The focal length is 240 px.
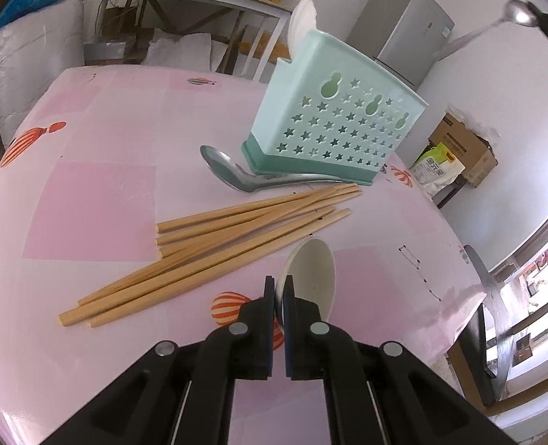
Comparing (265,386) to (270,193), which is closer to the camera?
(265,386)

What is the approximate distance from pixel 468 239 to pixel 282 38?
7.811ft

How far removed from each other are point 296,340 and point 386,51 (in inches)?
86.09

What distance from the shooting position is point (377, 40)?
1422 mm

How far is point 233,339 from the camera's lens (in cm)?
7.1

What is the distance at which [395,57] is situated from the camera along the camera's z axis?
1.45 m

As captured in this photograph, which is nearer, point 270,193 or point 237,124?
point 270,193

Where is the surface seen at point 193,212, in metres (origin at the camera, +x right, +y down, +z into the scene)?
(-0.059, -0.007, 0.166)

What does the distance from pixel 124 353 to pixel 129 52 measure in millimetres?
1462

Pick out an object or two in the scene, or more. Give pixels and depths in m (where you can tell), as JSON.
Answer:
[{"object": "mint-green utensil holder", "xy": [336, 123], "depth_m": 0.208}, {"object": "table", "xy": [86, 143], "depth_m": 0.163}, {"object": "small metal spoon", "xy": [508, 16]}, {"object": "large metal spoon", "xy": [236, 171], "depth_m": 0.185}, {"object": "white ceramic spoon", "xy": [311, 276]}]

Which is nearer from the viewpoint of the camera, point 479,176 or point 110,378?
point 110,378

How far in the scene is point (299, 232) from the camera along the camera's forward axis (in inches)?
7.66

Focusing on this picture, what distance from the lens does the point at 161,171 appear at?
7.10 inches

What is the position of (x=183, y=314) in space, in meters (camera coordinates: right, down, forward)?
(-0.051, 0.051, 0.117)

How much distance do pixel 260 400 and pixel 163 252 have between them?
104 mm

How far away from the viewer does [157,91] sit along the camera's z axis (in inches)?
10.80

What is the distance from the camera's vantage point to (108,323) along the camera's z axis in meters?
0.09

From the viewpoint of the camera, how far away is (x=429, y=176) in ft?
4.17
